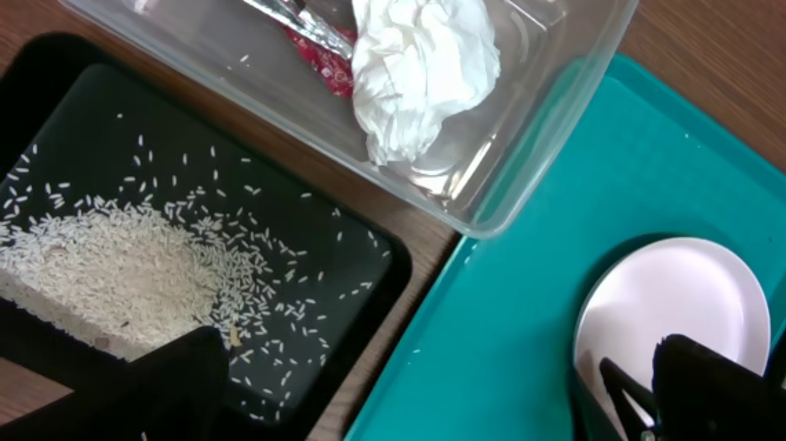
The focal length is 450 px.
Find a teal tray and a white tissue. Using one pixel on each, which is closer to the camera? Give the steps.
Teal tray: pixel (654, 178), depth ≈ 38.5 cm
White tissue: pixel (428, 54), depth ≈ 29.4 cm
Depths: 29.4 < 38.5
Answer: white tissue
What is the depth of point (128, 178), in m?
0.306
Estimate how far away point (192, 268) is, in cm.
31.7
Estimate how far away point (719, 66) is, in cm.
39.2
